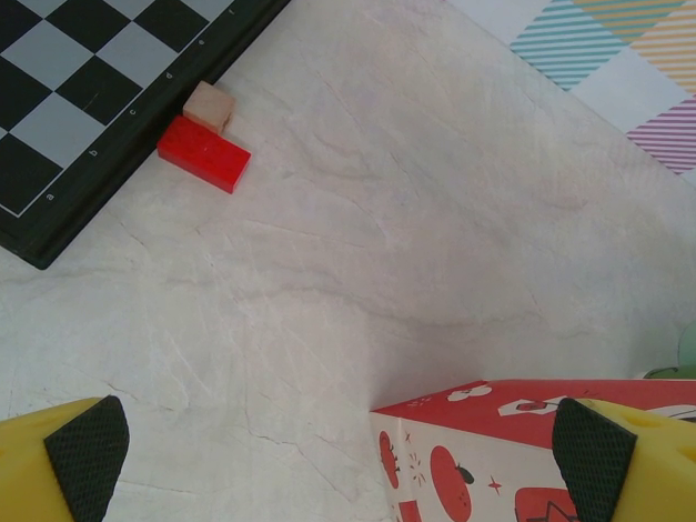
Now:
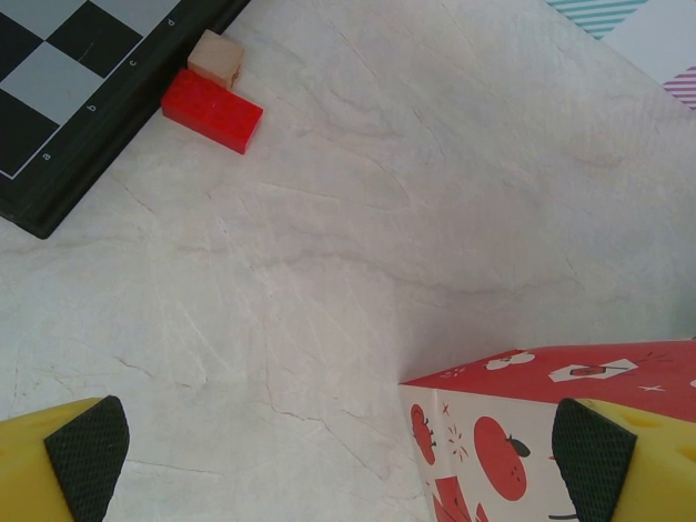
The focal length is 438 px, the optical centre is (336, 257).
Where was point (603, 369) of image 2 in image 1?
[544, 404]
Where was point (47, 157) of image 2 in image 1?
[50, 197]
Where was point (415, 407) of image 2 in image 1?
[383, 434]
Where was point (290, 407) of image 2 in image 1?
[266, 431]
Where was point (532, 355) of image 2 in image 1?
[489, 388]
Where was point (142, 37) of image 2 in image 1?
[142, 88]
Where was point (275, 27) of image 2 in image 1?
[266, 76]
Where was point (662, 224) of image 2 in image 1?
[623, 264]
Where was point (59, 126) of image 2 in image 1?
[63, 169]
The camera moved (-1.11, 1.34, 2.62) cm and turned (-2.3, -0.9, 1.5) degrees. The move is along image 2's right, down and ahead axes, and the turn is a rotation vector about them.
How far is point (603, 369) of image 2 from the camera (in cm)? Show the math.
In image 1: (544, 404)
Lens distortion: small
With the camera's turn undone = (544, 404) rotated by (2.3, 0.9, -1.5) degrees = (553, 380)
Parallax in x = 553 - 603 = -50 px
Pixels from centre = 553 - 336 = 217 px
Depth = (focal length * move right - pixels from centre * move ahead) / parallax = (438 * (-1.11) - 217 * 2.62) / (-50) = (-486.18 - 568.54) / (-50) = -1054.72 / (-50) = 21.1 cm
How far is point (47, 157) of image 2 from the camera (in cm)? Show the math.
In image 1: (50, 197)
Lens distortion: small
With the camera's turn undone = (50, 197) rotated by (2.3, 0.9, -1.5) degrees = (56, 187)
Parallax in y = 187 - 157 = 30 px
Pixels from centre = 187 - 257 = -70 px
Depth = (focal length * move down - pixels from centre * move ahead) / parallax = (438 * 1.34 - (-70) * 2.62) / 30 = (586.92 - (-183.4)) / 30 = 770.32 / 30 = 25.7 cm
